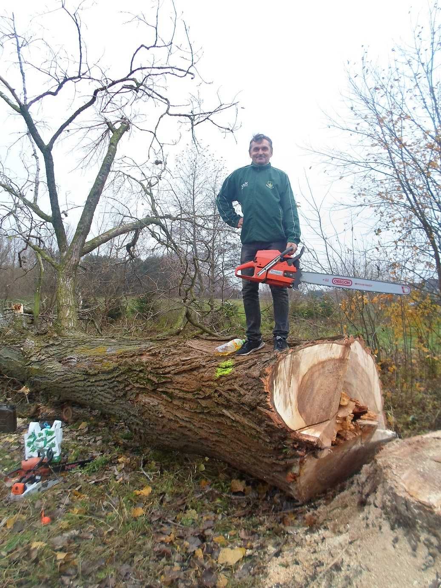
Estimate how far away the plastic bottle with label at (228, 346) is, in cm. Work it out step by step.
Edge pixels: (216, 352), (245, 340)
Physical span ≈ 27.5 cm
Span in the image = √((245 - 216)² + (352 - 340)²) = 31 px
Focal length ≈ 350 px
Depth = focal length × physical span / span in the image = 350 × 27.5 / 31 = 310.5 cm
